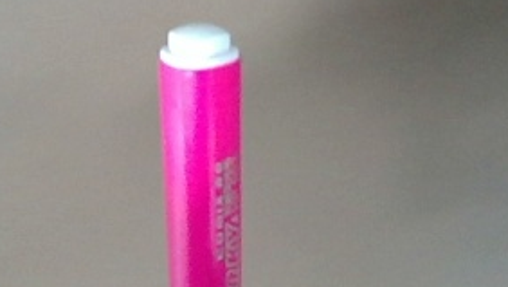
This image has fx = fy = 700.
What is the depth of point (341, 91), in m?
0.274
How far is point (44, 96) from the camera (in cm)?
29.1
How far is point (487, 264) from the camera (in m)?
0.303
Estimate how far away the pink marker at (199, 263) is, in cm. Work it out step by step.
True size ≈ 1.4 cm
Opposite edges: (170, 263), (240, 263)
Apparent size = 240 - 170 = 70 px
Distance = focal length * true size / apparent size = 700 * 1.4 / 70 = 14.0 cm
